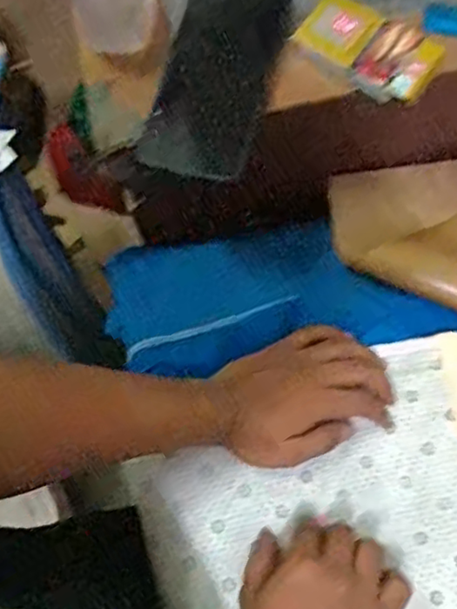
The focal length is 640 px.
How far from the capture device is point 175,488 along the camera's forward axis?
516mm

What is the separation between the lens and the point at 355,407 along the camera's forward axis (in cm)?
50.8

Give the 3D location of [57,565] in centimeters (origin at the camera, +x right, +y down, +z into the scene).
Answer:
(-13.3, 20.4, 49.0)

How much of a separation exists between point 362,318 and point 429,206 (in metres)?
0.132

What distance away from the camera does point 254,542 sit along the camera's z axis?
19.87 inches

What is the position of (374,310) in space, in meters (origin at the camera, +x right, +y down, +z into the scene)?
(0.129, 0.006, 0.558)

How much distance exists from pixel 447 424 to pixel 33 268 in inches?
16.16

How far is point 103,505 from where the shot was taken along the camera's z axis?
50.8 cm

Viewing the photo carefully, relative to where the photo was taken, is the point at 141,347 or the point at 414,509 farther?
the point at 141,347

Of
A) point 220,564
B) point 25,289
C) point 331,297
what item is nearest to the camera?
point 220,564

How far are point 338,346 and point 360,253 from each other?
95 mm

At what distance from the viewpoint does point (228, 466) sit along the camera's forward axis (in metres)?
0.520

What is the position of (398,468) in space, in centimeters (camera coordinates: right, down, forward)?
(14.2, 13.7, 52.1)

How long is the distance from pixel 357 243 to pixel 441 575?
0.288m

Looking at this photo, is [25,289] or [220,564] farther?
[25,289]

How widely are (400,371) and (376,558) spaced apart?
15.8 cm

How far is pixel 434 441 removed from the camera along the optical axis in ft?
1.709

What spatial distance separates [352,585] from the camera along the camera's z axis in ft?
1.384

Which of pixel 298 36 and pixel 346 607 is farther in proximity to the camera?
pixel 298 36

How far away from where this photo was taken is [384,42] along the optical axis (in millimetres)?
487

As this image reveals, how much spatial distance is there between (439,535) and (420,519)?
1.9 centimetres

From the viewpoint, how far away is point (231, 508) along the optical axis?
20.22 inches

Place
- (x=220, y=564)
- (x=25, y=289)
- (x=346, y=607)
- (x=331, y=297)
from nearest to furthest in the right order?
(x=346, y=607), (x=220, y=564), (x=331, y=297), (x=25, y=289)
